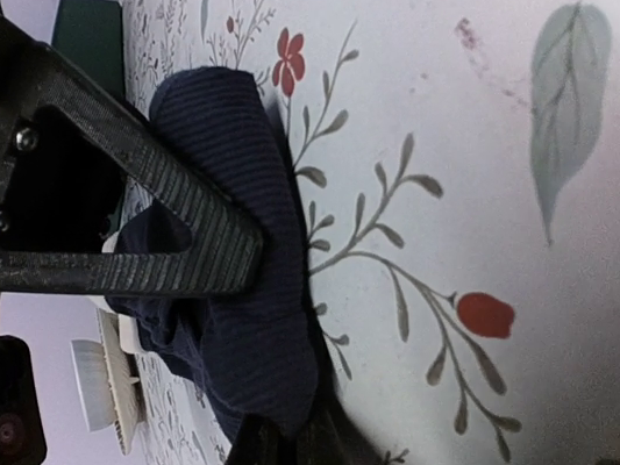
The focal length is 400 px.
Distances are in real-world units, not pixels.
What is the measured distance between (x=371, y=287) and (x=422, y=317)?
0.014 meters

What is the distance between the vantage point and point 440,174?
0.063 m

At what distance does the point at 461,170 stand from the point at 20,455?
0.153m

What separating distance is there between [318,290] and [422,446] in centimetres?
4.4

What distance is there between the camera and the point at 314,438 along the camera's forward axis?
2.87 inches

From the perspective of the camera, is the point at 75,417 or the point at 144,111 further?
the point at 75,417

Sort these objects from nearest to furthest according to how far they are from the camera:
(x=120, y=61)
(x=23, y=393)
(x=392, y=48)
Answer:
(x=392, y=48) < (x=23, y=393) < (x=120, y=61)

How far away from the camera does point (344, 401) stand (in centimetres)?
8.9

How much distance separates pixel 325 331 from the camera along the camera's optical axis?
94 millimetres

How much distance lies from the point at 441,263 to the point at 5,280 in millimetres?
93

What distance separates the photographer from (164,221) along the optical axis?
0.096m

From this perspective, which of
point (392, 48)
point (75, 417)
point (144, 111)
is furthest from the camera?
point (75, 417)

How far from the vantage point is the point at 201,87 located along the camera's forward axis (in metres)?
0.089

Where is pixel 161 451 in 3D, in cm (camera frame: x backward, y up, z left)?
(-34.9, -22.9, 15.0)

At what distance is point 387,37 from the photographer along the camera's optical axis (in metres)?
0.068

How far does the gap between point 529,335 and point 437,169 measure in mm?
30

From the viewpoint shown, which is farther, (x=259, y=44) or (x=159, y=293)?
(x=259, y=44)

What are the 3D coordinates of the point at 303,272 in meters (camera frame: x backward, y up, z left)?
(-0.094, -0.009, 0.002)

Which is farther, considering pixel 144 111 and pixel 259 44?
pixel 144 111

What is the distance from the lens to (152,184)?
0.082 meters

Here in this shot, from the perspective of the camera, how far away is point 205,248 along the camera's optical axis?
0.273 feet

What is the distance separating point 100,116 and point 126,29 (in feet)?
1.274

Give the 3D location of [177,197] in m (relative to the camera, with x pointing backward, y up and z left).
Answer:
(-0.083, 0.008, 0.029)
